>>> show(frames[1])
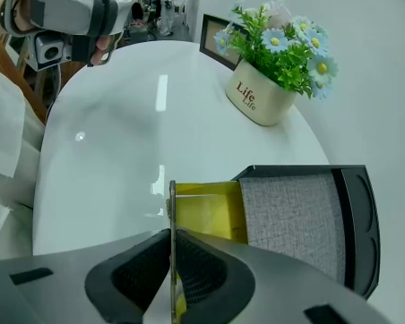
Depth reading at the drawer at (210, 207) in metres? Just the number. 0.155
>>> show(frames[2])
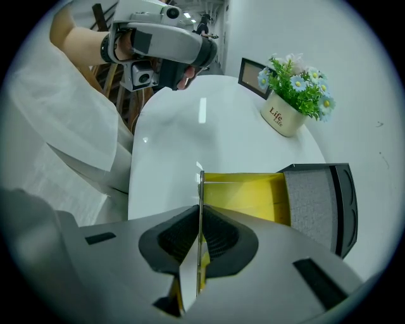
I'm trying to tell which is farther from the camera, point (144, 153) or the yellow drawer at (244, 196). point (144, 153)
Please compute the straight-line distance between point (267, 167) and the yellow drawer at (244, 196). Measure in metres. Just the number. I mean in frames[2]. 0.089
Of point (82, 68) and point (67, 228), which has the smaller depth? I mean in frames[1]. point (67, 228)
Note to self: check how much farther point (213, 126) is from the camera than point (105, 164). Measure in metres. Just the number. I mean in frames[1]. 0.065
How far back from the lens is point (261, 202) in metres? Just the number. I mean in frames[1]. 0.115
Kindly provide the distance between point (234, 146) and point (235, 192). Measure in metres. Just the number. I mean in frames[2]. 0.101
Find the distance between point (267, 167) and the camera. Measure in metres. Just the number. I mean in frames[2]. 0.179
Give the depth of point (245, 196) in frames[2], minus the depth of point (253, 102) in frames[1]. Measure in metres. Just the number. -0.076
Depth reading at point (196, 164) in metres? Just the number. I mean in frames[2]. 0.186
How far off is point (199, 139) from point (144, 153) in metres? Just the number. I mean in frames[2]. 0.131
